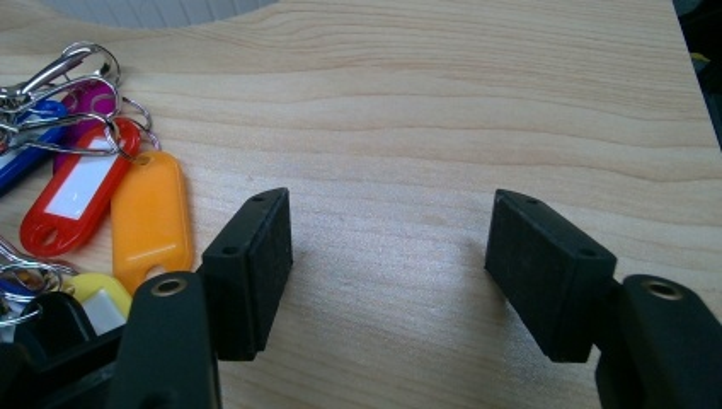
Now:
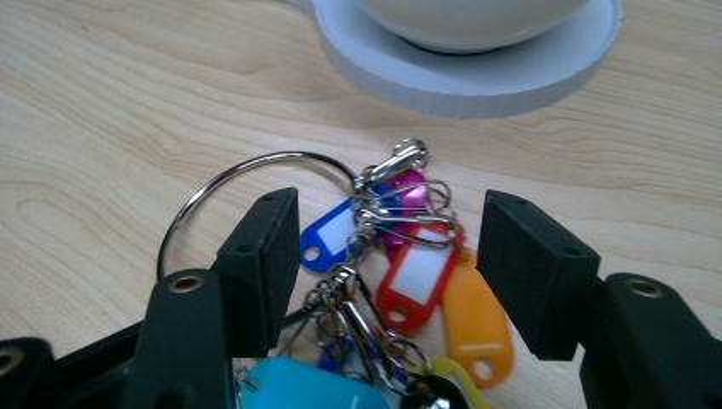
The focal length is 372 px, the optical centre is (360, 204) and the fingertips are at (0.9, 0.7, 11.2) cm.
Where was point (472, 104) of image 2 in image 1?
[178, 9]
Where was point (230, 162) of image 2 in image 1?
out of view
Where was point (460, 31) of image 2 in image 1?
out of view
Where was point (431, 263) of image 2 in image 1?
[96, 173]
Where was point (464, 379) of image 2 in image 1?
[113, 291]
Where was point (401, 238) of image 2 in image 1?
[65, 154]
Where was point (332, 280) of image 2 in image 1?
out of view
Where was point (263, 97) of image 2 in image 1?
out of view
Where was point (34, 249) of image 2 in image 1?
out of view
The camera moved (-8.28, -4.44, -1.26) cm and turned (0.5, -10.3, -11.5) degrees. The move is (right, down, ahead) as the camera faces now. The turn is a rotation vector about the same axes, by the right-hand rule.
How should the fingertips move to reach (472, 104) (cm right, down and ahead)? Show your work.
In image 1: (178, 9)
Lens distortion: small
Corrected for the turn = (178, 9) rotated by (-0.5, 10.3, 11.5) degrees = (294, 0)
Parallax in x = 294 - 472 = -178 px
Pixels from centre = 294 - 360 = -66 px
Depth = (focal length * move right - pixels from centre * move ahead) / parallax = (372 * (-8.28) - (-66) * (-1.26)) / (-178) = (-3080.16 - 83.16) / (-178) = -3163.32 / (-178) = 17.8 cm
Right of the camera = (x - centre x) * depth / focal length = (472 - 360) * 17.8 / 372 = 5.4 cm
Down from the camera = (y - centre y) * depth / focal length = (104 - 204) * 17.8 / 372 = -4.8 cm
From the fingertips = (right, down, depth) - fingertips = (5.4, -4.8, 17.8) - (0.9, 0.7, 11.2) = (4.5, -5.5, 6.6) cm
Between the fingers? no
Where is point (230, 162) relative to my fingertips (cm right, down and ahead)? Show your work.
In image 1: out of view, so can't triangulate
Estimated depth: about 17.7 cm
Right of the camera = (x - centre x) * depth / focal length = (230 - 360) * 17.7 / 372 = -6.2 cm
Down from the camera = (y - centre y) * depth / focal length = (162 - 204) * 17.7 / 372 = -2.0 cm
From the fingertips = (right, down, depth) - fingertips = (-6.2, -2.0, 17.7) - (0.9, 0.7, 11.2) = (-7.1, -2.7, 6.5) cm
Between the fingers? no
